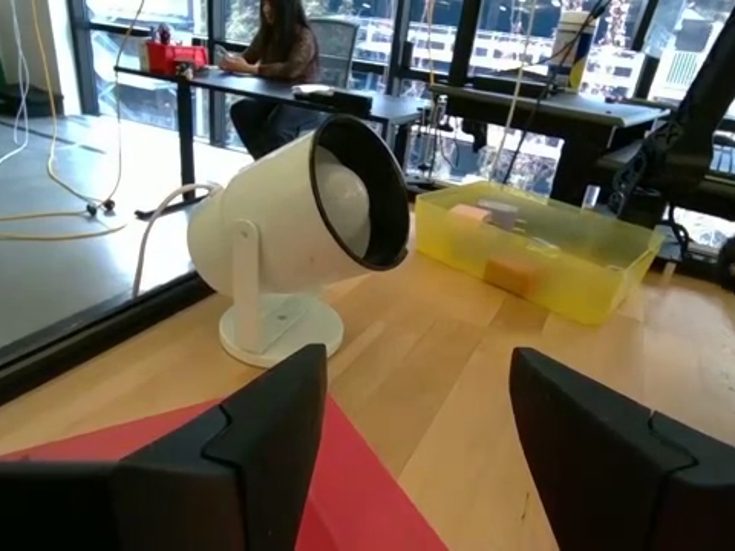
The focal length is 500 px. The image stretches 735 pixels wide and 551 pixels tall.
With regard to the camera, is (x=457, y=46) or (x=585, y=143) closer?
(x=585, y=143)

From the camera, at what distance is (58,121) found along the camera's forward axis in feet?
14.227

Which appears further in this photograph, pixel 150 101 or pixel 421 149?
pixel 150 101

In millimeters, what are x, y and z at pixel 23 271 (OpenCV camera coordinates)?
(-1568, -17, 2251)

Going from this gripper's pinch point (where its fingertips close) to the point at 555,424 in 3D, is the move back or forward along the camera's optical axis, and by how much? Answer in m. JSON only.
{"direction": "back", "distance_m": 0.026}

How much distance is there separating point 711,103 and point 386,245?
0.476m

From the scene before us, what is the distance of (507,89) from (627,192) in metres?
0.651

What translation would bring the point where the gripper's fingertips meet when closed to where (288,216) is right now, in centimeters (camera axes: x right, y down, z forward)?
(-6.1, -5.8, 20.6)

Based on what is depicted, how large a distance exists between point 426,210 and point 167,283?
0.996 feet

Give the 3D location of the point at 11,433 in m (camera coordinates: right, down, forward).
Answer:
(-0.218, 0.097, 0.301)

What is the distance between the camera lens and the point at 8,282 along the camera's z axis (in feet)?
7.033

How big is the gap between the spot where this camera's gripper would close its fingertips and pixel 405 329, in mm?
356

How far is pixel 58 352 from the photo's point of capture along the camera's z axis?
358 millimetres

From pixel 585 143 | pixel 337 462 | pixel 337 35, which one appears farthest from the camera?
pixel 337 35

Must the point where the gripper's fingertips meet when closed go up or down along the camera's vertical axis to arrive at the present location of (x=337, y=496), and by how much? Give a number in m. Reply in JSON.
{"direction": "down", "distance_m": 0.108}

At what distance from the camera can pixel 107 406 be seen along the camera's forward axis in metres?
0.331

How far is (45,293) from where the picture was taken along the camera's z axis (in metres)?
2.101

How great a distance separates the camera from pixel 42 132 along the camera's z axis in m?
4.123

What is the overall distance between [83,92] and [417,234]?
474.3cm

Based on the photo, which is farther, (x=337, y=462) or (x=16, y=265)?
(x=16, y=265)

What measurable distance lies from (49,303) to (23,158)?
2.242 metres

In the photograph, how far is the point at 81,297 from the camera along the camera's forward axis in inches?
82.95

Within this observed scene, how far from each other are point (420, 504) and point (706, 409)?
0.913ft

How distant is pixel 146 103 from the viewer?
3967mm

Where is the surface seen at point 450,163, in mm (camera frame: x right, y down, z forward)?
(460, -618, 2727)

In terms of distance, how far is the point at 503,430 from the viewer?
0.355 metres

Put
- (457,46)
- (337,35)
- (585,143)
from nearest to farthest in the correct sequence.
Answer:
(585,143), (457,46), (337,35)
